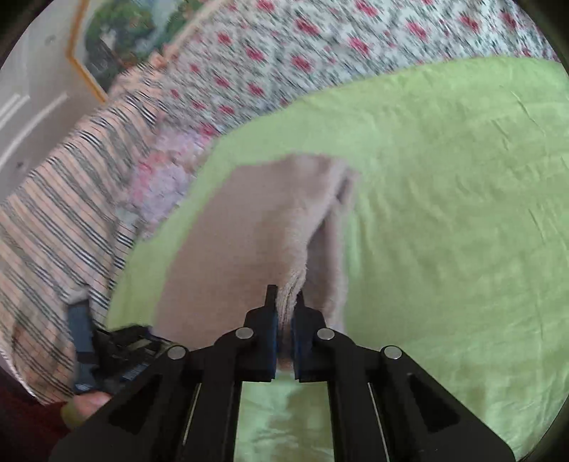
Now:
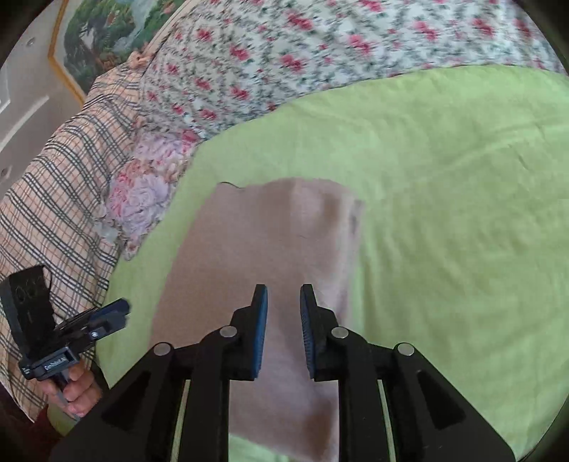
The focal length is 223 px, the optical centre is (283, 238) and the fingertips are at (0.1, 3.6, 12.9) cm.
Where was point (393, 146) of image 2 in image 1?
[388, 130]
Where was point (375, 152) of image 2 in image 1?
[373, 135]
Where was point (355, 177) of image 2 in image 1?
[355, 156]
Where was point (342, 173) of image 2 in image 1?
[344, 154]
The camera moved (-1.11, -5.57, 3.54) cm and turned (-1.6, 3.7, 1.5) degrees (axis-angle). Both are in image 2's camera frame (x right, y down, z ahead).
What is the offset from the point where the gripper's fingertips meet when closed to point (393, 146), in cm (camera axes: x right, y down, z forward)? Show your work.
Same point in image 1: (388, 130)
Lens distortion: too large to triangulate
Depth ≈ 26.0 cm
Right of the camera ≈ 15.1 cm
Down from the camera ≈ -12.7 cm
From the fingertips = (right, down, depth) − fingertips = (15.1, -12.7, 26.0) − (0.1, 3.6, 12.9) = (15.0, -16.3, 13.1) cm
Between the fingers? no
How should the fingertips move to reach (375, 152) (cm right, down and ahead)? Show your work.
Same point in image 1: (373, 135)
Lens distortion: too large to triangulate
Depth ≈ 27.4 cm
Right of the camera ≈ 12.9 cm
Down from the camera ≈ -12.0 cm
From the fingertips = (right, down, depth) − fingertips = (12.9, -12.0, 27.4) − (0.1, 3.6, 12.9) = (12.8, -15.6, 14.5) cm
Between the fingers? no
